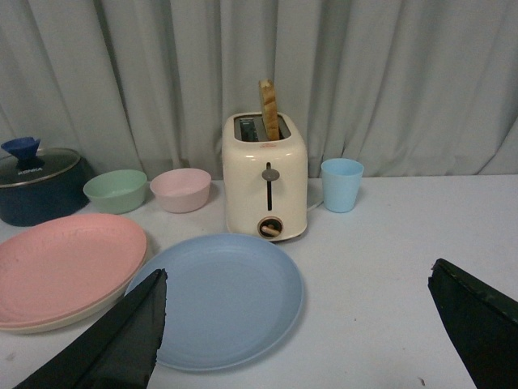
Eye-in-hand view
If the end effector should aim straight at the blue plate at (x=222, y=301), what in-plane move is needed?
=> 0.056 meters left; 0.258 meters down
